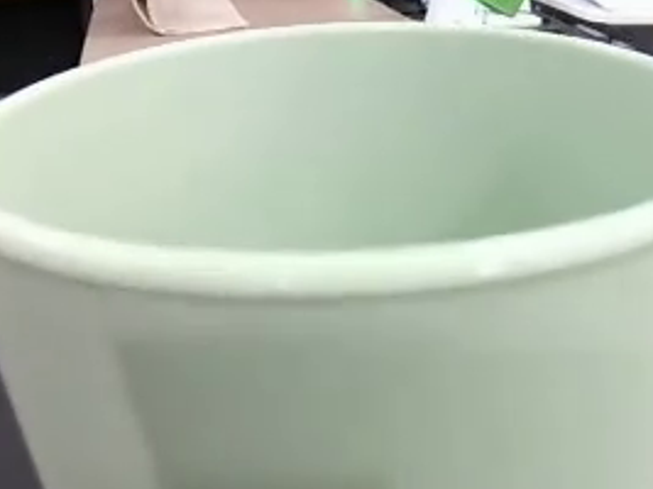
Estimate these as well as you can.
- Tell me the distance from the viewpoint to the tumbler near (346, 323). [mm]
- Roughly 58mm.
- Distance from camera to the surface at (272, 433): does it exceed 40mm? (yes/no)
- Yes.
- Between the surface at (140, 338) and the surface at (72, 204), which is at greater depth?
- The surface at (72, 204).
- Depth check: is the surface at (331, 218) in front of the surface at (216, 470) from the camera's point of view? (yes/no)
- No.
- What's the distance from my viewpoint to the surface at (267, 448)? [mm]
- Roughly 63mm.
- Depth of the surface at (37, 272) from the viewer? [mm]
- Roughly 63mm.
